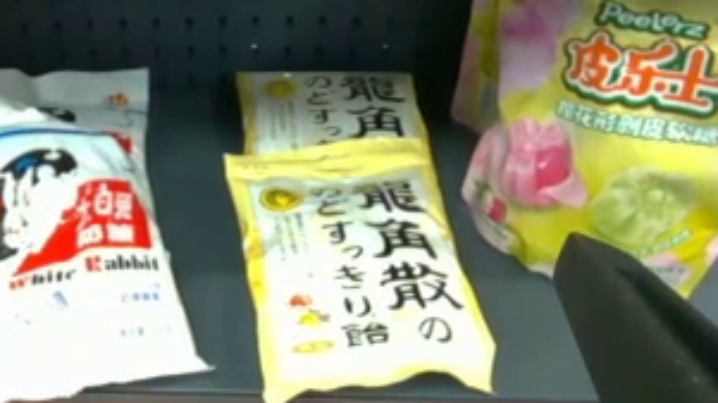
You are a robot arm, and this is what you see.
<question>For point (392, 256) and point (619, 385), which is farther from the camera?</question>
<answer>point (392, 256)</answer>
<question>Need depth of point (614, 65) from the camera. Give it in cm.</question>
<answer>38.0</answer>
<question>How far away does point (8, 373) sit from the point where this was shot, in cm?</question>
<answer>31.0</answer>
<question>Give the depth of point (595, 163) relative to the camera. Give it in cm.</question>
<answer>39.5</answer>
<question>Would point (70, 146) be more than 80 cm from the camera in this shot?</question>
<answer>No</answer>
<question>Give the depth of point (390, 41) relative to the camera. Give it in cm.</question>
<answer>51.8</answer>
